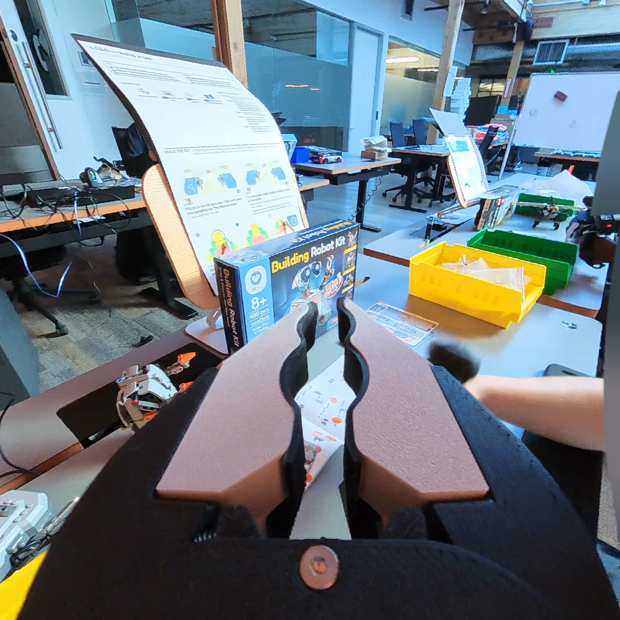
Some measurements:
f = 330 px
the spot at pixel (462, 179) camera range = 148 centimeters.
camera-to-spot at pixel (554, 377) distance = 45 centimeters.
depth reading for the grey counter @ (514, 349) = 70 centimeters.
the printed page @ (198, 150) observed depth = 58 centimeters.
